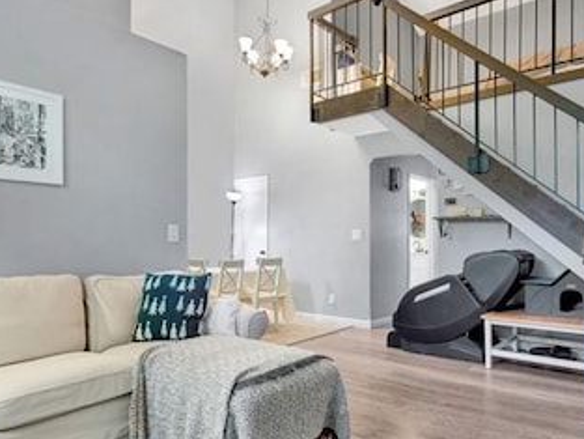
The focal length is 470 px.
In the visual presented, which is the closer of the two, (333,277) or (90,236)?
(90,236)

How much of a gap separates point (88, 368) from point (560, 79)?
14.7 ft

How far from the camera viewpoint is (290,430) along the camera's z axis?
201 centimetres

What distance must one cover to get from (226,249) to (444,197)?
10.3 feet

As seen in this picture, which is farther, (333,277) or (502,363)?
(333,277)

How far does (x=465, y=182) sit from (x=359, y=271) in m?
2.09

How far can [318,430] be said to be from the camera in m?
2.14

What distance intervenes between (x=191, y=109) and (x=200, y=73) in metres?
0.54

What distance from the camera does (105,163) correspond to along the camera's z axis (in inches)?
130

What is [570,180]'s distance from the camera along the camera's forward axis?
415 cm

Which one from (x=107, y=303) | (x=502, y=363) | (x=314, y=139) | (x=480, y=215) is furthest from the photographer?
(x=314, y=139)

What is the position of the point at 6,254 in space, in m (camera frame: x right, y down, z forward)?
(-1.64, 0.21, 2.78)

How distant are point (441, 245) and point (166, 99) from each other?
366cm

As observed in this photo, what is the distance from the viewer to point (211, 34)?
707 cm

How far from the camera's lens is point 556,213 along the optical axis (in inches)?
136

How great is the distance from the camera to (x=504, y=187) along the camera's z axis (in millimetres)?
3644

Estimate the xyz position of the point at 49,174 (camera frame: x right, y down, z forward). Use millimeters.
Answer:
(-1493, -267, 3000)

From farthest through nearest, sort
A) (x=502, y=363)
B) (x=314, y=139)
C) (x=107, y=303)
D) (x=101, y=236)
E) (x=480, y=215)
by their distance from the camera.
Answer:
(x=314, y=139), (x=480, y=215), (x=502, y=363), (x=101, y=236), (x=107, y=303)

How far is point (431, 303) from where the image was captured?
4230mm

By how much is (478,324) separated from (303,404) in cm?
244

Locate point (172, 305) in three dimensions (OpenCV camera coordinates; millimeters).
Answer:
(-699, 517, 2803)

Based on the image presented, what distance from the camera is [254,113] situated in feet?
22.5

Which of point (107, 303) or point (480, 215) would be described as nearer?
point (107, 303)
